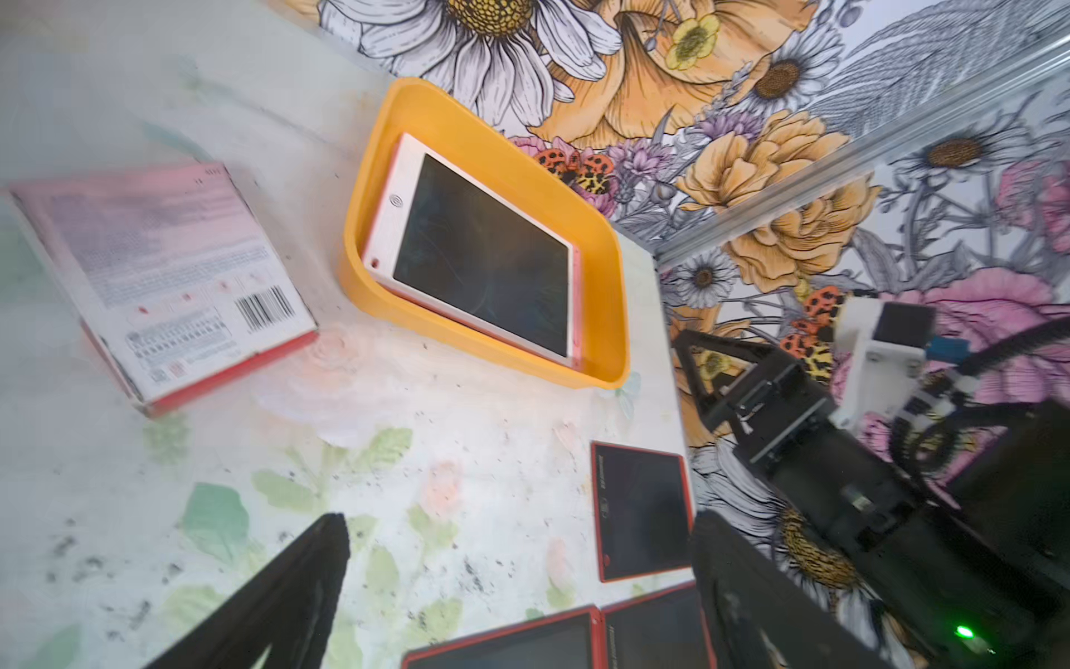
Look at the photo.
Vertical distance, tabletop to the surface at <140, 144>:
0 mm
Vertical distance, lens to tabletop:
332 mm
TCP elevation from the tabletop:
249 mm
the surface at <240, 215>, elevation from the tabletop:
43 mm
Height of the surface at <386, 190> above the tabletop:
17 mm
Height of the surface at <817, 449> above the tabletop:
261 mm
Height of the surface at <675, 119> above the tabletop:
177 mm
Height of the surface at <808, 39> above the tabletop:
338 mm
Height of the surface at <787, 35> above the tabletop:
324 mm
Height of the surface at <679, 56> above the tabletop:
227 mm
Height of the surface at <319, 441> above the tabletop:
0 mm
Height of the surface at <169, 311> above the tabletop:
42 mm
